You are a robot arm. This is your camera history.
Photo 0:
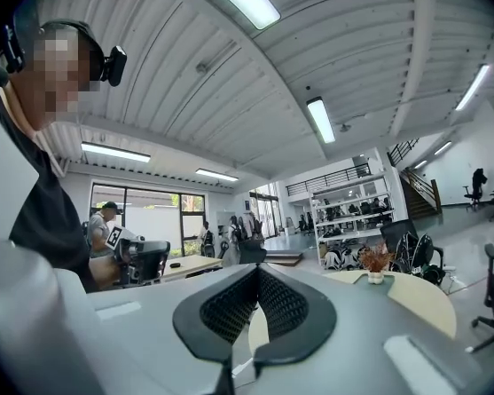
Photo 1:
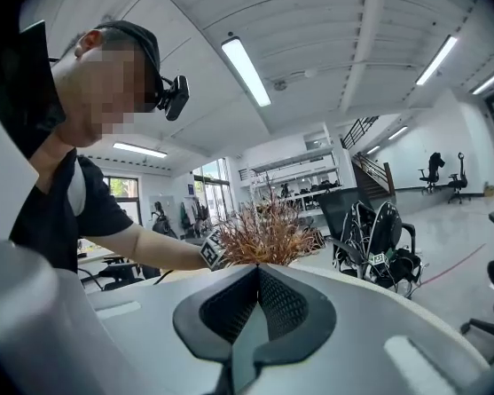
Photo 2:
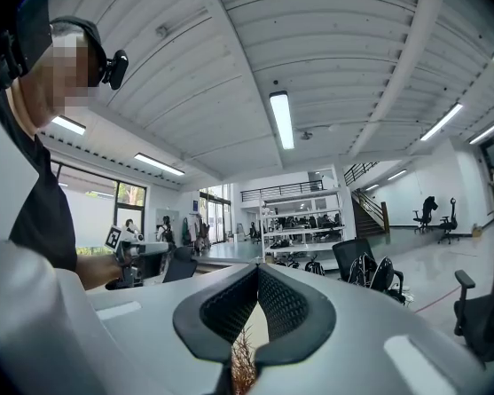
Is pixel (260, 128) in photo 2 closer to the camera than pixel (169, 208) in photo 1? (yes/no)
Yes
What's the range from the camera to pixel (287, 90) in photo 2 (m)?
About 1.45m
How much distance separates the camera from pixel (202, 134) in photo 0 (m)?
About 2.25m
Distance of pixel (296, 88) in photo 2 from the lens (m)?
About 1.40m
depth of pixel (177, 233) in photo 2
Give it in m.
About 4.20m
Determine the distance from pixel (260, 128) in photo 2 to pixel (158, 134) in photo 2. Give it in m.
About 1.90m
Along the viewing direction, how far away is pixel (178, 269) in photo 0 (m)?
About 1.68m
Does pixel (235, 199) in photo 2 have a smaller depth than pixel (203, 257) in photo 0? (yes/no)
No
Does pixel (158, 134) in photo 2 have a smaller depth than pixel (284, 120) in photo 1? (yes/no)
Yes
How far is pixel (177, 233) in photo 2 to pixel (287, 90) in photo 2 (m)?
About 4.76m
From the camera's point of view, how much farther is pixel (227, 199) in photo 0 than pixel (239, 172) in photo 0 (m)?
About 1.28m
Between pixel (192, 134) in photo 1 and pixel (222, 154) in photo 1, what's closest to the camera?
Pixel (192, 134) in photo 1
